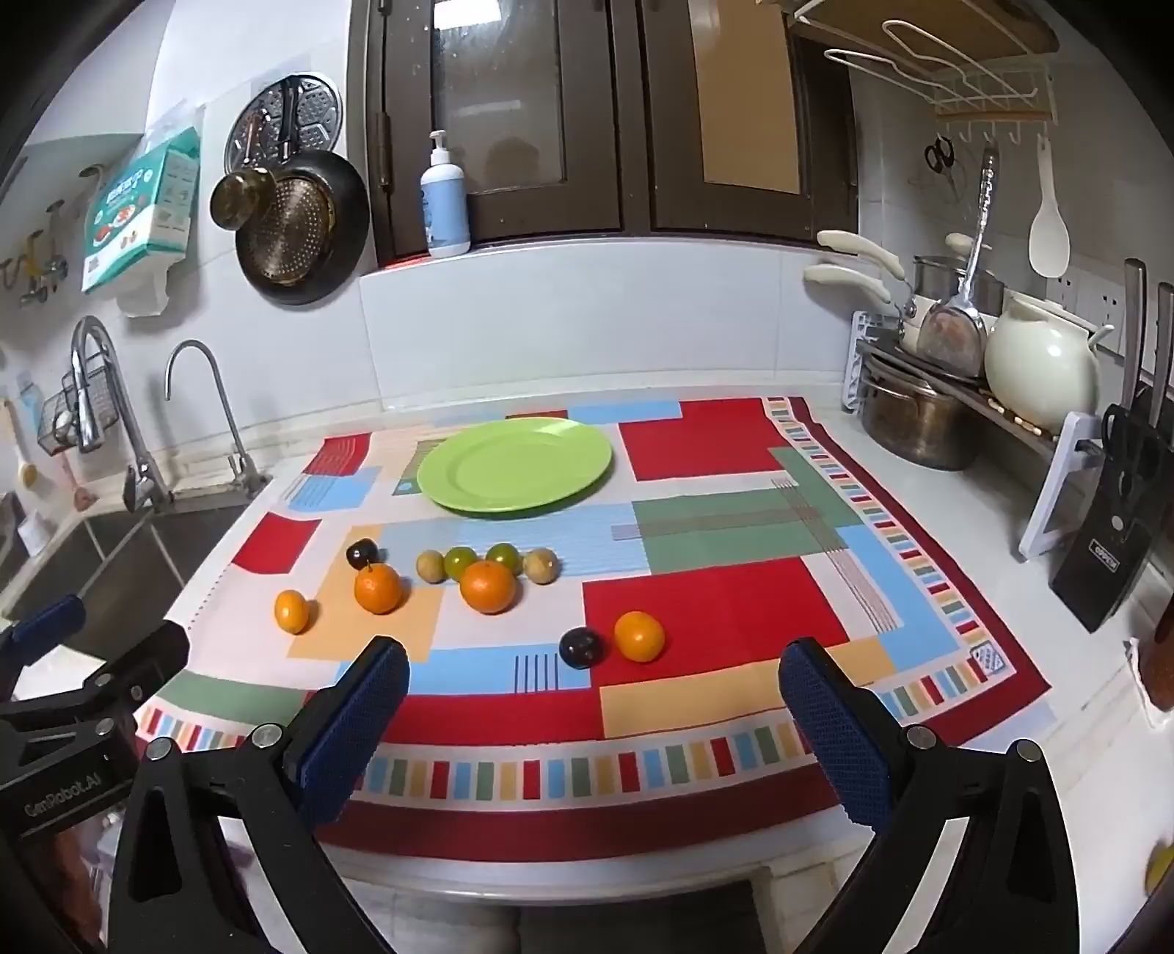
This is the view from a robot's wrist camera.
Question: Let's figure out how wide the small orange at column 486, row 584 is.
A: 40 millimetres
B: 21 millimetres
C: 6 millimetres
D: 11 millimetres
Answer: A

